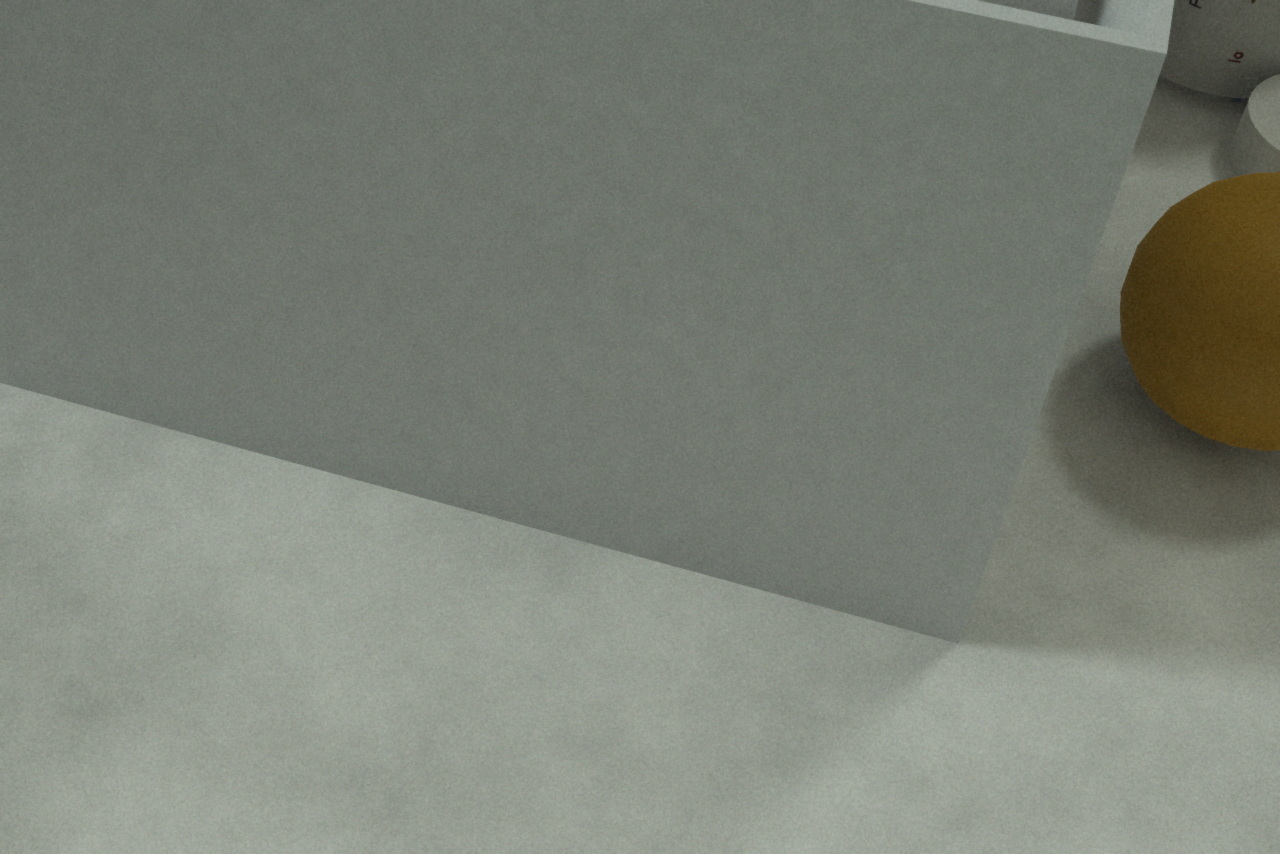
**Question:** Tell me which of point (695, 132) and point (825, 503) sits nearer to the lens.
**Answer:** Point (695, 132).

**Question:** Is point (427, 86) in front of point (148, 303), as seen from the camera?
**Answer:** Yes.

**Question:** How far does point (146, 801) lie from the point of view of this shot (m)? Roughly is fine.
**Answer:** ~0.34 metres.

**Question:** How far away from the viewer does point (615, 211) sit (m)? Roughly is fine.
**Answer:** ~0.31 metres.

